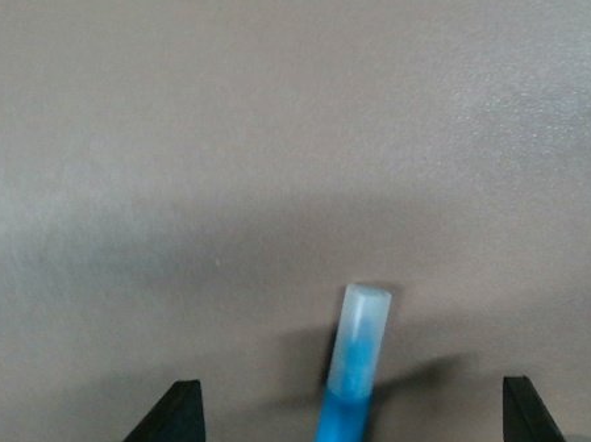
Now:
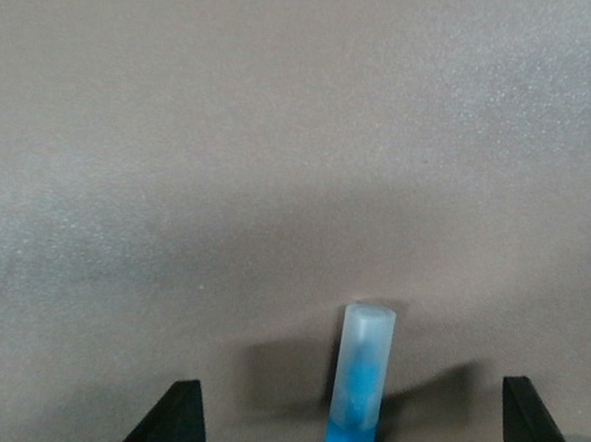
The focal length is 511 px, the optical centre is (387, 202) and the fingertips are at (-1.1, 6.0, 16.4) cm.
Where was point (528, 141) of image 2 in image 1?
[520, 143]
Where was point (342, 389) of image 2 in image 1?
[339, 361]
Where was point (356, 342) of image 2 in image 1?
[353, 318]
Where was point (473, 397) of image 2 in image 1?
[466, 383]
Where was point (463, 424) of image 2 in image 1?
[457, 407]
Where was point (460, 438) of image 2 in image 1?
[452, 421]
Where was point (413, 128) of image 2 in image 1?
[415, 127]
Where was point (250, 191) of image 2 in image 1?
[265, 178]
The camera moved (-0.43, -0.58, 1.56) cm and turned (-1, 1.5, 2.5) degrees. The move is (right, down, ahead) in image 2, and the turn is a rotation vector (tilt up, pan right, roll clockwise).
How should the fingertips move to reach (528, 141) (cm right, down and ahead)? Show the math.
Match in image 1: (520, 143)
Lens distortion: small
With the camera's turn undone = (520, 143) rotated by (1, -1.5, -2.5) degrees = (503, 129)
Shift in x = 503 − 528 = -25 px
Pixels from centre = 503 − 387 = 116 px
Depth = (focal length × move right − pixels from centre × move ahead) ÷ shift = (511 × (-0.43) − 116 × 1.56) ÷ (-25) = (-219.73 − 180.96) ÷ (-25) = -400.69 ÷ (-25) = 16.0 cm
Right of the camera = (x − centre x) × depth ÷ focal length = (528 − 387) × 16.0 ÷ 511 = 4.4 cm
Down from the camera = (y − centre y) × depth ÷ focal length = (141 − 202) × 16.0 ÷ 511 = -1.9 cm
From the fingertips = (right, down, depth) − fingertips = (4.4, -1.9, 16.0) − (-1.1, 6.0, 16.4) = (5.5, -7.9, -0.4) cm
Between the fingers? no
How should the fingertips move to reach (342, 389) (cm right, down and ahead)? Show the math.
Match in image 1: (339, 361)
Lens distortion: small
With the camera's turn undone = (339, 361) rotated by (1, -1.5, -2.5) degrees = (333, 354)
Shift in y = 354 − 389 = -35 px
Pixels from centre = 354 − 202 = 152 px
Depth = (focal length × move down − pixels from centre × move ahead) ÷ shift = (511 × (-0.58) − 152 × 1.56) ÷ (-35) = (-296.38 − 237.12) ÷ (-35) = -533.5 ÷ (-35) = 15.2 cm
Right of the camera = (x − centre x) × depth ÷ focal length = (342 − 387) × 15.2 ÷ 511 = -1.3 cm
Down from the camera = (y − centre y) × depth ÷ focal length = (389 − 202) × 15.2 ÷ 511 = 5.6 cm
From the fingertips = (right, down, depth) − fingertips = (-1.3, 5.6, 15.2) − (-1.1, 6.0, 16.4) = (-0.2, -0.4, -1.2) cm
Between the fingers? yes
